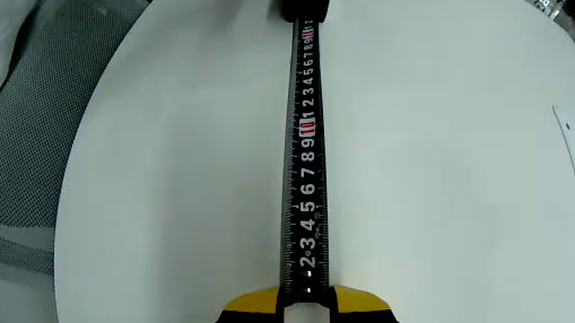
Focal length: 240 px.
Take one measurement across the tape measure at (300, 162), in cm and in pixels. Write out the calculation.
True size ≈ 2.4 cm
Edges: (285, 162), (324, 162)
Apparent size = 324 − 285 = 39 px
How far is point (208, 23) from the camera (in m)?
0.210
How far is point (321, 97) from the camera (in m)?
0.160
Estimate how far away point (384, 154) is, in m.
0.156
